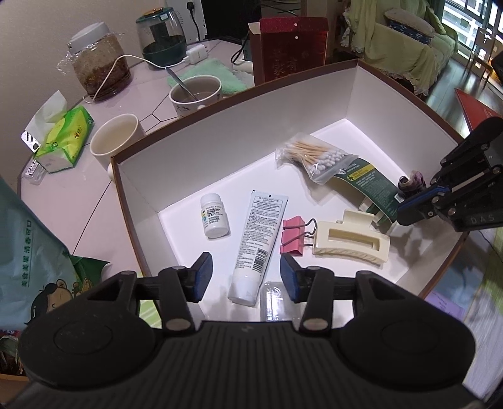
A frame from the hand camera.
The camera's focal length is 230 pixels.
(1) Let's figure out how wide the white tube at (266, 209) is. A rough figure will do.
Solution: 33 mm
(2) Guess how far the box at (219, 149) is from the lens. A rough figure will do.
Solution: 257 mm
(3) So how far is the box at (219, 149) from the white tube at (266, 209)? A rough figure will do.
Solution: 87 mm
(4) which of the tissue pack at (58, 152) and the white tube at (266, 209) does the camera see from farther away
Solution: The tissue pack
